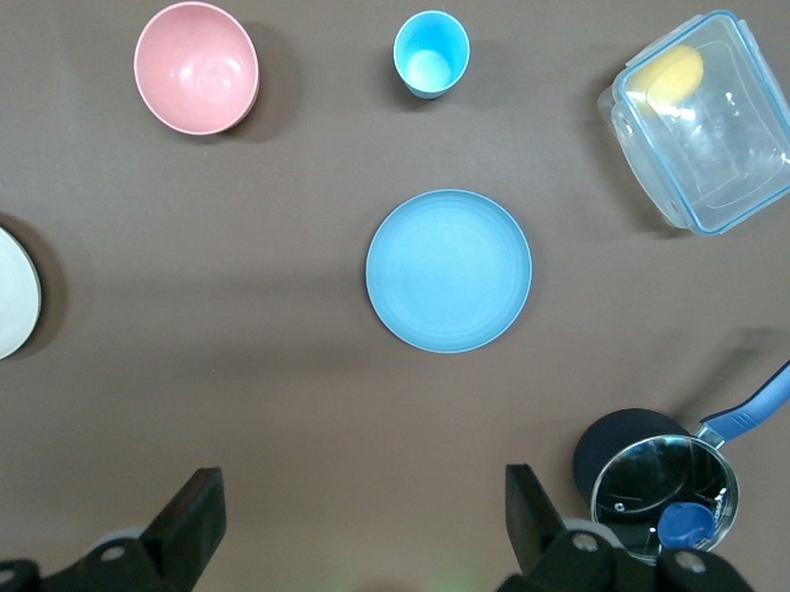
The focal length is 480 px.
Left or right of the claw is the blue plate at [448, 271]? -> Right
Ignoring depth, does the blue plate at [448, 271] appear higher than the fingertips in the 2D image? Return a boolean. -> True
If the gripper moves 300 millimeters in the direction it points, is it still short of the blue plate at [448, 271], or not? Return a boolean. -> True
